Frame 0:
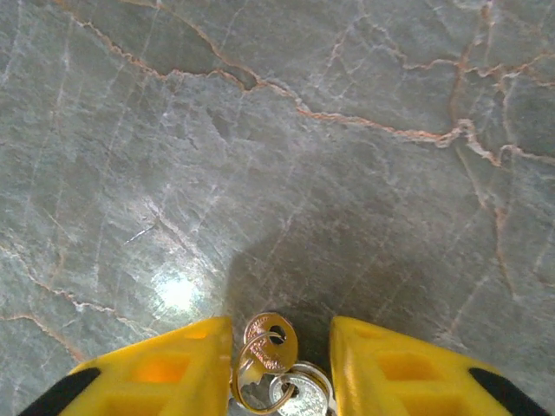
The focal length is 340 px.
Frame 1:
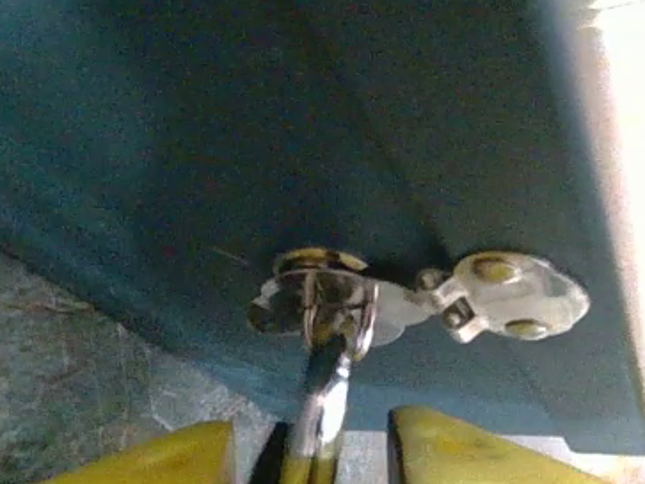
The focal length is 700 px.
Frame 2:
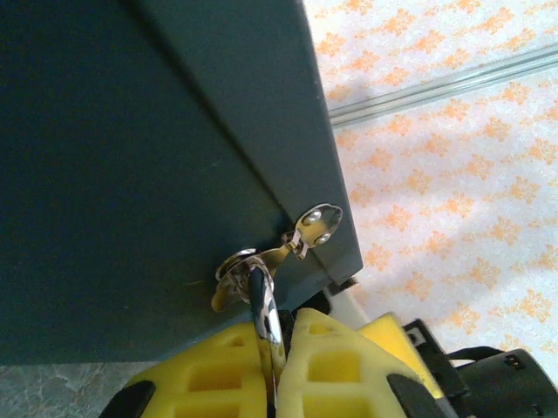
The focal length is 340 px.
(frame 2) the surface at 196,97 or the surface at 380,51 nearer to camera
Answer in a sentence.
The surface at 196,97 is closer to the camera.
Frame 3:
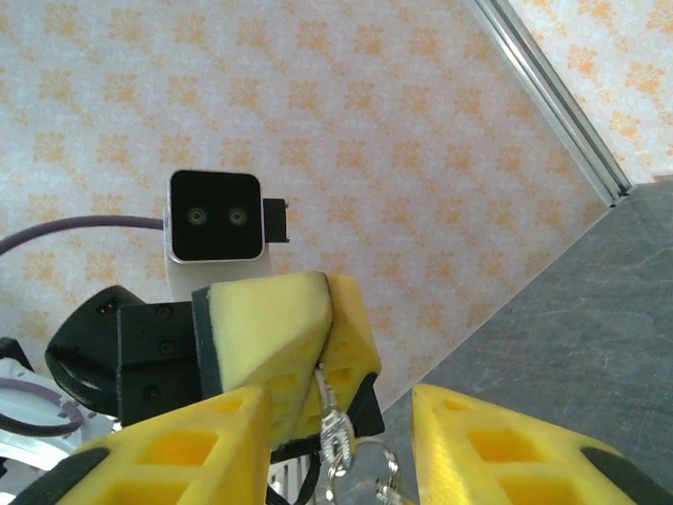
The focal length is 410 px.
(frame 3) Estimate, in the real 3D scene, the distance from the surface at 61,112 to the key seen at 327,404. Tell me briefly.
Somewhere around 69.6 cm.
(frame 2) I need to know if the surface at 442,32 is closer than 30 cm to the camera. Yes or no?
No.
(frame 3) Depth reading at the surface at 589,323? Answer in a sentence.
The depth is 49.5 cm.
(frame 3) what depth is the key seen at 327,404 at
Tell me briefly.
Approximately 11.6 cm.
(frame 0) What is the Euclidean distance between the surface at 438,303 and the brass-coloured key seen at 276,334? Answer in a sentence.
I get 4.4 cm.
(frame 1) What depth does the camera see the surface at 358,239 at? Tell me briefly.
7.9 cm or so.
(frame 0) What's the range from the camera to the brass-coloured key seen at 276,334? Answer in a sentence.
The camera is 9.2 cm from the brass-coloured key seen at 276,334.
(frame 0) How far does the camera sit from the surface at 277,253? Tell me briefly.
9.4 cm from the camera.
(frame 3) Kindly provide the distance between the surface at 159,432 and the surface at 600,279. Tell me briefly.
Around 60.9 cm.
